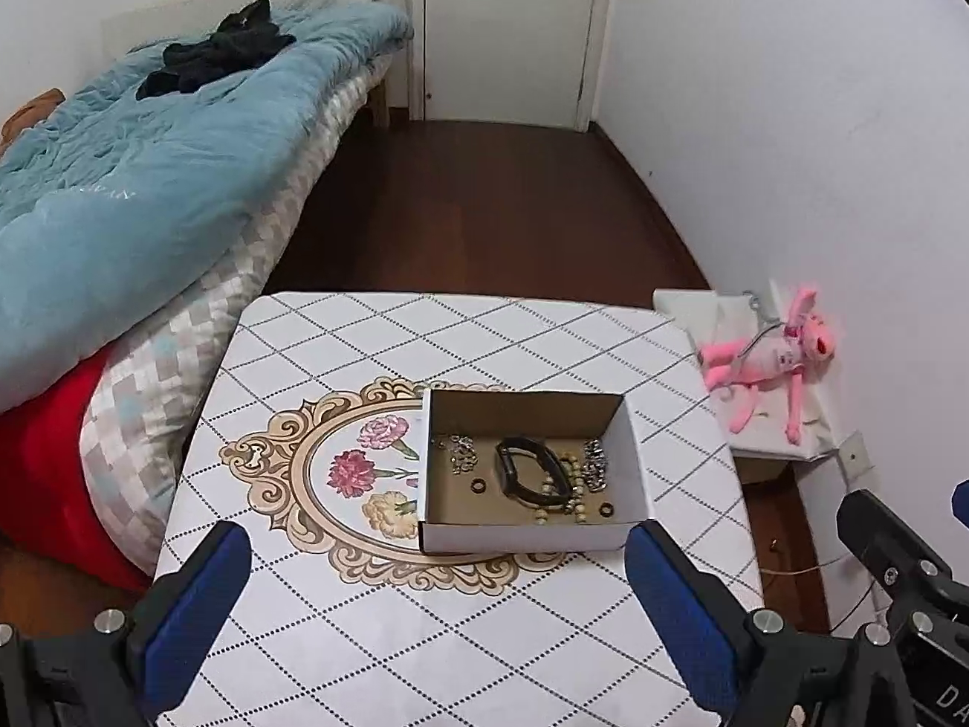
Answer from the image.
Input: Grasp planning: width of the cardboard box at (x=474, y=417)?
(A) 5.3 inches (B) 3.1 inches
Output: (A) 5.3 inches
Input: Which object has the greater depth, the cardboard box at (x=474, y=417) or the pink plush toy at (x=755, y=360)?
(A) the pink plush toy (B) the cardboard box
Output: (A) the pink plush toy
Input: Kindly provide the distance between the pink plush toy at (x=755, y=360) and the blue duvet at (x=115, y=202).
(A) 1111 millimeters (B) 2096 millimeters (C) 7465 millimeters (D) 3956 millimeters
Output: (A) 1111 millimeters
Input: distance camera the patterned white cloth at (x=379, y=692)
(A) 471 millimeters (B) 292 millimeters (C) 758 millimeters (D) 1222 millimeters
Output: (B) 292 millimeters
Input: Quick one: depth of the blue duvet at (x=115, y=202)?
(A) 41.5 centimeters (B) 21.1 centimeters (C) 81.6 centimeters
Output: (A) 41.5 centimeters
